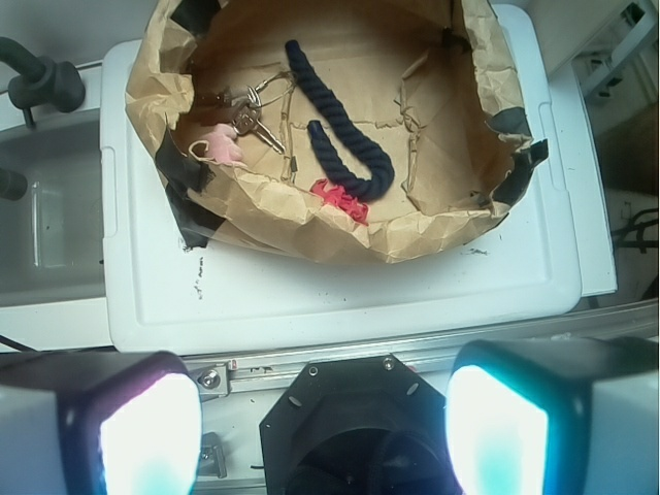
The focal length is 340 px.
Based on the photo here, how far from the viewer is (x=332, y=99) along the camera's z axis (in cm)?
27.2

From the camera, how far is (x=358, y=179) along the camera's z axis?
26.4cm

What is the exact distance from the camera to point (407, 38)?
10.75 inches

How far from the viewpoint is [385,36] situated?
27.4 centimetres

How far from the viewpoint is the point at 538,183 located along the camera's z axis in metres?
0.269

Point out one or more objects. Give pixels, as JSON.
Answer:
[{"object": "rope", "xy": [340, 119]}, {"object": "paper bag", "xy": [308, 222]}]

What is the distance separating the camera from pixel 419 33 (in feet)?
0.888

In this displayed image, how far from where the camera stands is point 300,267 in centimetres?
26.8

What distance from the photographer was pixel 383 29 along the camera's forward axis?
0.893 ft
